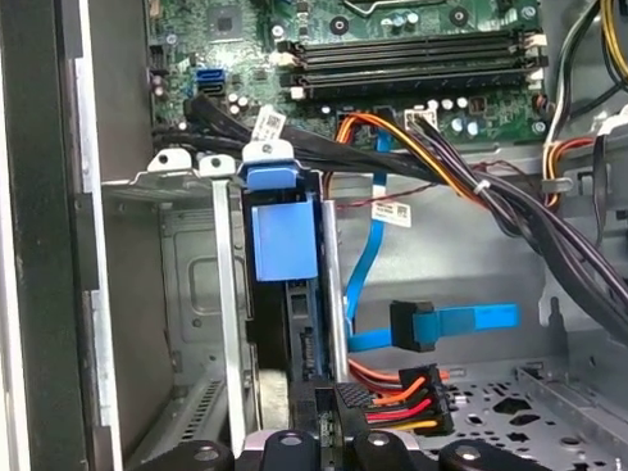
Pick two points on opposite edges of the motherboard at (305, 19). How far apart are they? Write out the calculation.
Actual size ~ 24.4 cm
Edges: (148, 19), (538, 19)
Size in the image = 538 - 148 = 390 px
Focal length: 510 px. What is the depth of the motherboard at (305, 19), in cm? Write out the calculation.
Depth = focal length * actual size / size in the image = 510 * 24.4 / 390 = 31.9 cm
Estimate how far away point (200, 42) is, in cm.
31.8
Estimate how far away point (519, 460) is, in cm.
9.9
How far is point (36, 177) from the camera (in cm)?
16.0
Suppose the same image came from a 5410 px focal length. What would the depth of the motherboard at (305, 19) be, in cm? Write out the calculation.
Depth = focal length * actual size / size in the image = 5410 * 24.4 / 390 = 338.5 cm
